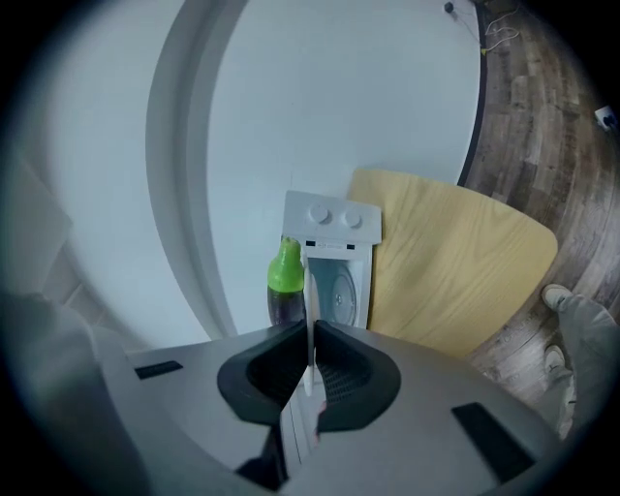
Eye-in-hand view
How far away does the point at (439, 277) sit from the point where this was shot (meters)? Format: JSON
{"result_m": 0.21}

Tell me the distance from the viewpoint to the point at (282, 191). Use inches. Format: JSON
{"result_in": 22}

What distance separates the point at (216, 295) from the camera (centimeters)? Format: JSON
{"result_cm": 84}

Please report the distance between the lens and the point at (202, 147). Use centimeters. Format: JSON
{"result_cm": 42}

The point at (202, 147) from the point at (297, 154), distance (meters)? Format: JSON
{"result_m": 0.37}

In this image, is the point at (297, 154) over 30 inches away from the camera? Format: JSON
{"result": false}

